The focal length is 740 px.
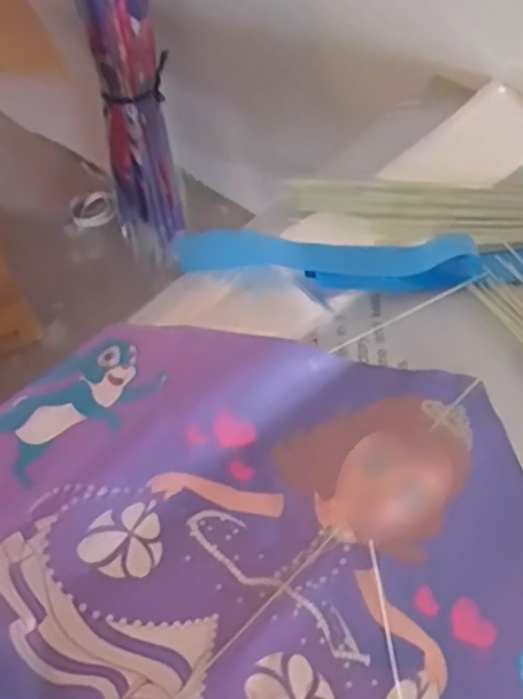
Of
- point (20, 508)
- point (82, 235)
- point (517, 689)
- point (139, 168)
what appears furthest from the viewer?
point (82, 235)

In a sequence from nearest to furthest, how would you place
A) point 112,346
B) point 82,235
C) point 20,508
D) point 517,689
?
point 517,689, point 20,508, point 112,346, point 82,235

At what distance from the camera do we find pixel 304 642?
547 millimetres

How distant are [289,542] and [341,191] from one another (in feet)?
1.291

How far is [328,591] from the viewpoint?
56.8cm

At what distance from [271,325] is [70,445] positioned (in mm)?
215

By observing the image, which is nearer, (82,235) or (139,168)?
(139,168)

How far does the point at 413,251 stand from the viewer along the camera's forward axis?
754mm

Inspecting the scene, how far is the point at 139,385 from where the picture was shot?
2.240 feet

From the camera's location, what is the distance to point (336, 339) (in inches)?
28.51

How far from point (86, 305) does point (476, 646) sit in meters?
0.970

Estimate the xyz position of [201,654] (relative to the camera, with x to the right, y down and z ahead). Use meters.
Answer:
(-0.045, 0.232, 0.547)

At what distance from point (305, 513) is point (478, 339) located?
0.800 ft

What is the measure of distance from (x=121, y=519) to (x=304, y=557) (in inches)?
6.15

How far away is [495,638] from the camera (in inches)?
21.14

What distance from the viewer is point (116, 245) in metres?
1.406

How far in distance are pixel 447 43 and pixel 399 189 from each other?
0.570 m

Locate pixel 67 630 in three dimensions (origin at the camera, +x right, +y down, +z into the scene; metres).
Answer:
(-0.150, 0.219, 0.567)

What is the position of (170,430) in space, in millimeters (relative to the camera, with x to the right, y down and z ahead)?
(-78, 72, 644)

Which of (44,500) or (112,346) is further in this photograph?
(112,346)

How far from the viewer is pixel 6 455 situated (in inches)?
25.71

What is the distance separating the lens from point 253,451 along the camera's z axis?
642 mm

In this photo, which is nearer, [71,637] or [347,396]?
[71,637]
